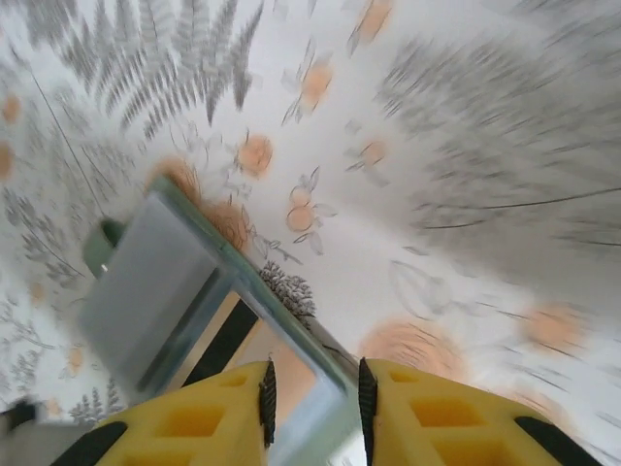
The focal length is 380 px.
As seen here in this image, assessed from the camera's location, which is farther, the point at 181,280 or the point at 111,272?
the point at 111,272

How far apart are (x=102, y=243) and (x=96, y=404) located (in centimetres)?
10.0

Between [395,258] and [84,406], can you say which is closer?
[395,258]

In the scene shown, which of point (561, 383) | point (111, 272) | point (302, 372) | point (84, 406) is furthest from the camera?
point (84, 406)

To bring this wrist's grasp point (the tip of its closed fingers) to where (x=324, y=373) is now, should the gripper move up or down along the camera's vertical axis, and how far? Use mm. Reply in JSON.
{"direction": "down", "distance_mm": 22}

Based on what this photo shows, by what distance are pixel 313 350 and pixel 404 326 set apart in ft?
0.129

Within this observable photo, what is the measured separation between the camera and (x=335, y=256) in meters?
0.162

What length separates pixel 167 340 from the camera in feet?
0.626

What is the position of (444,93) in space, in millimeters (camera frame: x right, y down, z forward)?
(50, -52, 142)

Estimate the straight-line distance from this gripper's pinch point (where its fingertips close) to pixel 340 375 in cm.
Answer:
6.9

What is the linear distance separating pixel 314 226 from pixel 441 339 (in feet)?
0.224

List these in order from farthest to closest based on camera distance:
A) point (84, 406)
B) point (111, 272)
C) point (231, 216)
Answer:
1. point (84, 406)
2. point (111, 272)
3. point (231, 216)

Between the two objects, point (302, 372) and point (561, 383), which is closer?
point (561, 383)

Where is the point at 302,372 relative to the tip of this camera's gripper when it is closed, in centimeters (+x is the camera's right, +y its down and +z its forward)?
(-0.6, 2.2, 6.4)

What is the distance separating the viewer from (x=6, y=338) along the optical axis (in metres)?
0.277

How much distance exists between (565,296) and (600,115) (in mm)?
60

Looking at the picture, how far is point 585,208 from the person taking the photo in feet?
0.403

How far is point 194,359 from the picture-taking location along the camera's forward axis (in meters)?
0.182

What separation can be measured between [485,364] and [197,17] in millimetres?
210

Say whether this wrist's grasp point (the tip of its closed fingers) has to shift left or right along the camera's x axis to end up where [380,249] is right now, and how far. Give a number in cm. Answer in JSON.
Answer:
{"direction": "right", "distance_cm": 2.6}

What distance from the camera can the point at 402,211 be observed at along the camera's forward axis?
0.489 feet

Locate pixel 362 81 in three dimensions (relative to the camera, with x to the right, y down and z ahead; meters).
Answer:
(0.020, -0.063, 0.156)

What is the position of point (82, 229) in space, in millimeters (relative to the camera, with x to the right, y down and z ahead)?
(-145, -2, 237)

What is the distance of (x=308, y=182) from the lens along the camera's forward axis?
16.7cm

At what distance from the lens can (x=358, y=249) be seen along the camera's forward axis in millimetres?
157

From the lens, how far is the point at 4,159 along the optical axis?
0.911 ft

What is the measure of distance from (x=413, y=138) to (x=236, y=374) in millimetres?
109
